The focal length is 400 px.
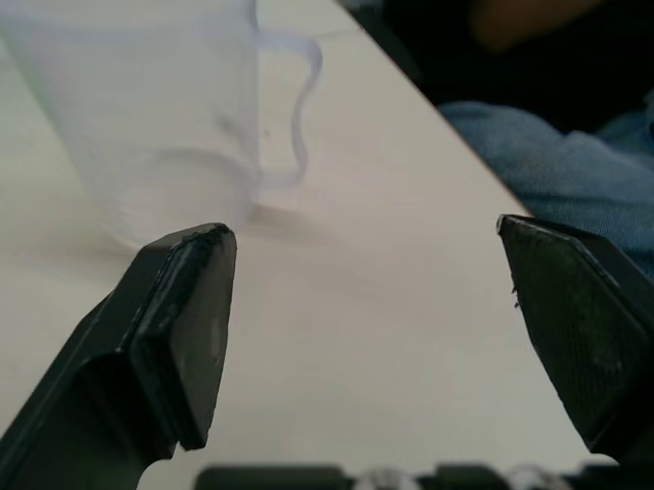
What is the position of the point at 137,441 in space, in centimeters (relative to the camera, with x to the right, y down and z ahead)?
(-3.0, 3.2, 6.2)

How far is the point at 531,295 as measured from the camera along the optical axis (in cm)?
8.5

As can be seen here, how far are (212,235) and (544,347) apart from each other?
0.07 metres

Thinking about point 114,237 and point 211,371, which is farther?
point 114,237

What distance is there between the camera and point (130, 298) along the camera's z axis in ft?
0.20

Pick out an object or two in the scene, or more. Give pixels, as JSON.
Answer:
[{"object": "cup", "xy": [154, 113]}]

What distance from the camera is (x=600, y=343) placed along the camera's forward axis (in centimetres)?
6.4

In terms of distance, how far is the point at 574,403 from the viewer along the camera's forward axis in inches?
2.73

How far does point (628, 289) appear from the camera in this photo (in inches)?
2.41

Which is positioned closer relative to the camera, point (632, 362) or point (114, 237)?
point (632, 362)

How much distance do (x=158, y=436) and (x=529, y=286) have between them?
0.252 ft

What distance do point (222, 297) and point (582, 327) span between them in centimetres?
6.8

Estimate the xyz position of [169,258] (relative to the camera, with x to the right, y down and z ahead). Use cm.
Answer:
(-2.8, 0.3, 7.0)

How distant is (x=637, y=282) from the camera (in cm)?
6.3

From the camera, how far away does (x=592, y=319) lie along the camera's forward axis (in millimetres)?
65

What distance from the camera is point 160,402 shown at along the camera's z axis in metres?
0.06
